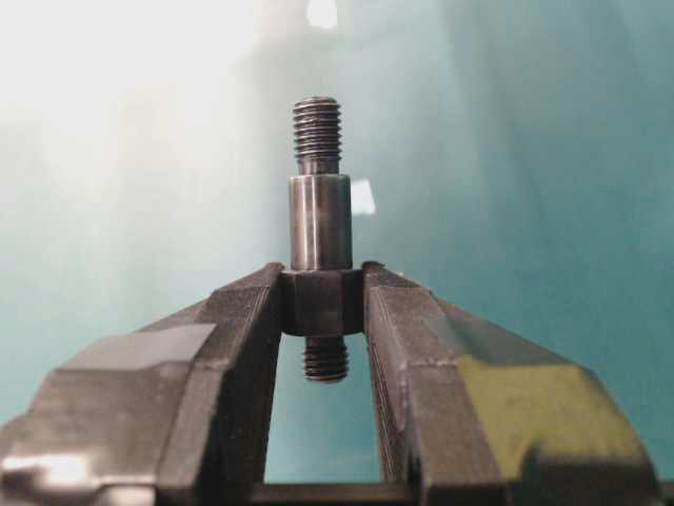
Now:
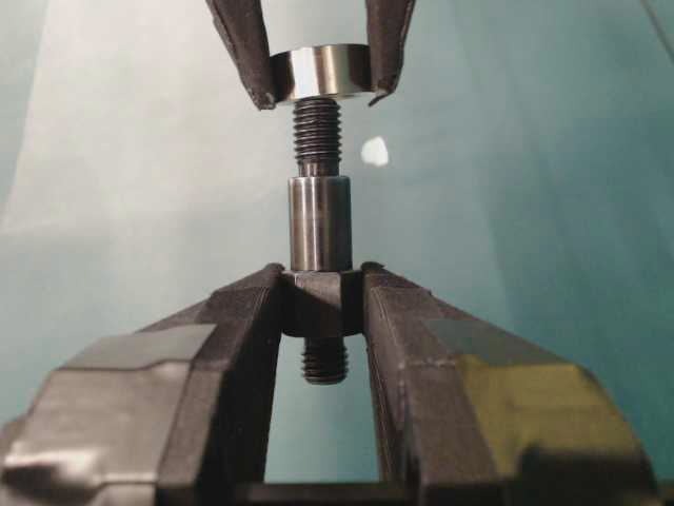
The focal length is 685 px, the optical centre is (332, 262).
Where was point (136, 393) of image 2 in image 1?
on the gripper
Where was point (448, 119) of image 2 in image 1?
out of view
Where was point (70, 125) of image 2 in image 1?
out of view
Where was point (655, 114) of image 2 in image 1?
out of view
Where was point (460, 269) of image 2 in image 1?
[412, 146]
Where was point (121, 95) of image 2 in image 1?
out of view
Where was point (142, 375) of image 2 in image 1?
on the gripper
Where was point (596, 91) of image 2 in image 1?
out of view
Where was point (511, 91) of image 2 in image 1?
out of view
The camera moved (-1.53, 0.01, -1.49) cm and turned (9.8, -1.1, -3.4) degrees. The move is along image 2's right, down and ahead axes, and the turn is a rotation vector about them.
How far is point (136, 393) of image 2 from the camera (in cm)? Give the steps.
Same point in image 1: it moves with the camera, so can't triangulate
Depth by eye ≈ 7.3 cm
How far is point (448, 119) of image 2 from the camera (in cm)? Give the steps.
Same point in image 1: out of view, so can't triangulate
Depth by eye ≈ 32.6 cm
